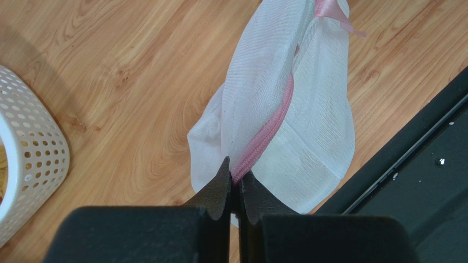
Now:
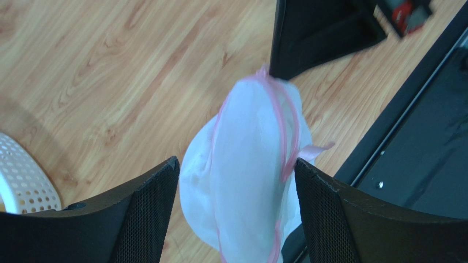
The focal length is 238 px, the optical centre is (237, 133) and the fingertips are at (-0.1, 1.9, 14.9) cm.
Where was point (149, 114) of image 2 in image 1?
[168, 55]
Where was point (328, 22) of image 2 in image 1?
out of view
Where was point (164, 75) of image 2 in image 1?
[188, 7]
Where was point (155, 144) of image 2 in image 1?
[173, 92]
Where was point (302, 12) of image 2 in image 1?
out of view
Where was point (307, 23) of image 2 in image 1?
out of view
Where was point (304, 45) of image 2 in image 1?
out of view
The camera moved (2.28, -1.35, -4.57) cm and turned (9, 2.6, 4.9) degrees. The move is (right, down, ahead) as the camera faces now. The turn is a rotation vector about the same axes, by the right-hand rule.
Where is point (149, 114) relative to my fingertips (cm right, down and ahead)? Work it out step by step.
Match in image 1: (168, 55)
Lens distortion: small
Corrected for the turn = (168, 55) rotated by (-9, -2.6, -4.9) degrees = (154, 100)
Shift in y = 100 - 114 = -14 px
Pixels from centre = 100 - 133 = -33 px
Depth = (focal length × move down - pixels from centre × move ahead) / shift = (238 × (-1.35) - (-33) × (-4.57)) / (-14) = (-321.3 - 150.81) / (-14) = -472.11 / (-14) = 33.7 cm
Right of the camera = (x - centre x) × depth / focal length = (149 - 237) × 33.7 / 238 = -12.5 cm
Down from the camera = (y - centre y) × depth / focal length = (114 - 133) × 33.7 / 238 = -2.7 cm
Offset = (right, down, depth) - fingertips = (-12.5, -2.7, 33.7) - (-0.1, 1.9, 14.9) = (-12.4, -4.6, 18.8) cm
Between the fingers? no
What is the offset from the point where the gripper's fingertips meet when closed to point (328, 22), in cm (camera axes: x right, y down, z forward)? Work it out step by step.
Match in image 1: out of view, so can't triangulate
Depth ≈ 13.6 cm
Right of the camera = (x - centre x) × depth / focal length = (328 - 237) × 13.6 / 238 = 5.2 cm
Down from the camera = (y - centre y) × depth / focal length = (22 - 133) × 13.6 / 238 = -6.3 cm
Offset = (right, down, depth) - fingertips = (5.2, -6.3, 13.6) - (-0.1, 1.9, 14.9) = (5.3, -8.2, -1.3) cm
Between the fingers? no
